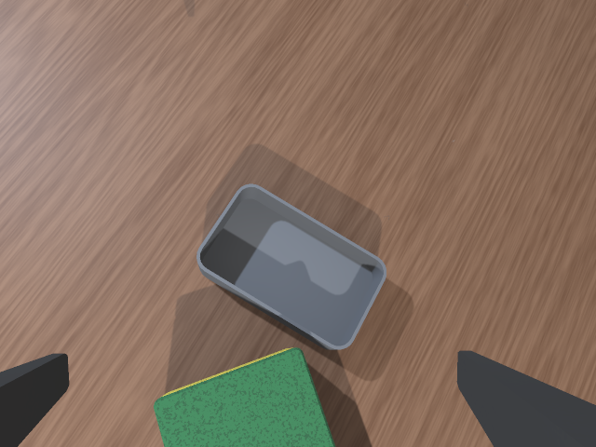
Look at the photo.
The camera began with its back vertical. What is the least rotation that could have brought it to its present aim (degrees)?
73°
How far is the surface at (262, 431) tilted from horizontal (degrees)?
0°
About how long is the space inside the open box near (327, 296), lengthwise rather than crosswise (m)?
0.086m
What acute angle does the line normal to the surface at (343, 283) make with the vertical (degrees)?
0°
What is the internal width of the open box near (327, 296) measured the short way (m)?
0.049m
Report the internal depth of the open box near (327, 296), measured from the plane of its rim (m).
0.020m
